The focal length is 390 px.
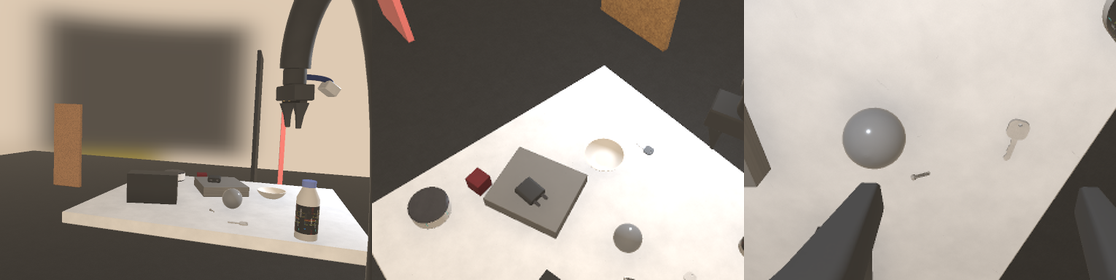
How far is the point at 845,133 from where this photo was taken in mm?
352

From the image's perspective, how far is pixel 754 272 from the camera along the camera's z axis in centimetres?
55.2

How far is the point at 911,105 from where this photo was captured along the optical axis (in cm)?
37.6

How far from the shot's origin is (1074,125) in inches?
14.29

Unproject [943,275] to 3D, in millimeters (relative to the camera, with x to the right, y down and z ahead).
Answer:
(19, 176, 511)

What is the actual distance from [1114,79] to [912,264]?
1.095 ft

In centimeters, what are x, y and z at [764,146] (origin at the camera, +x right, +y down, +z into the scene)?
(-16.9, 0.7, 42.8)

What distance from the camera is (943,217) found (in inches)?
17.86

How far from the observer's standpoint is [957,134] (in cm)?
38.7

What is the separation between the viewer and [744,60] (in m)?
0.375

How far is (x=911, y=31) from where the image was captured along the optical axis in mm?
336

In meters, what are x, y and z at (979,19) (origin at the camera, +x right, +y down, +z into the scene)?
(0.042, -0.101, 0.321)

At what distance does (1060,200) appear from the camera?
1.191m
